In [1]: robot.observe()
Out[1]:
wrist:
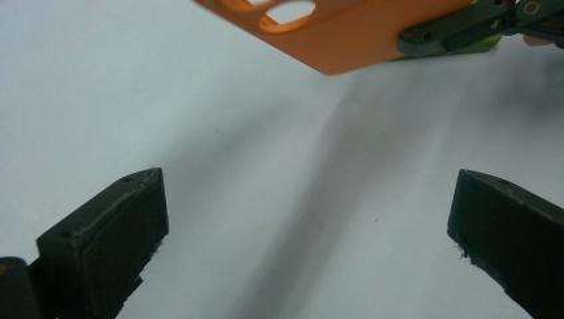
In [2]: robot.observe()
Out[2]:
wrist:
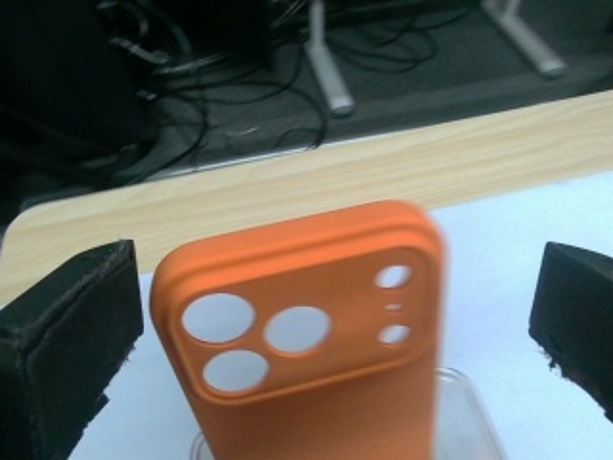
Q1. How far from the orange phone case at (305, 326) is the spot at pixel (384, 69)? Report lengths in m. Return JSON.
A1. {"answer_m": 1.424}

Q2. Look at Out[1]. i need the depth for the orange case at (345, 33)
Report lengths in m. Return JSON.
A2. {"answer_m": 0.132}

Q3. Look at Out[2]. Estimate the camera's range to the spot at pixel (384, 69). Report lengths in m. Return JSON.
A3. {"answer_m": 1.487}

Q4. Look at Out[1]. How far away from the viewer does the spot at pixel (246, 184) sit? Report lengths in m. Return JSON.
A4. {"answer_m": 0.197}

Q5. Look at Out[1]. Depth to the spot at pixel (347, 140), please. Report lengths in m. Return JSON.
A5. {"answer_m": 0.213}

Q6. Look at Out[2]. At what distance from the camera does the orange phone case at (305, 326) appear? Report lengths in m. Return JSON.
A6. {"answer_m": 0.239}

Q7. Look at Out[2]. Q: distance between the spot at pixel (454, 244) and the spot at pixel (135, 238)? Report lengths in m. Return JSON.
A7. {"answer_m": 0.228}

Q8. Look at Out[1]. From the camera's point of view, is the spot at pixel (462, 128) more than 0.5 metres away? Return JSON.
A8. {"answer": false}

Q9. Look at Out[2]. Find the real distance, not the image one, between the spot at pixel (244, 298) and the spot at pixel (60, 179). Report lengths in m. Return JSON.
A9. {"answer_m": 1.300}

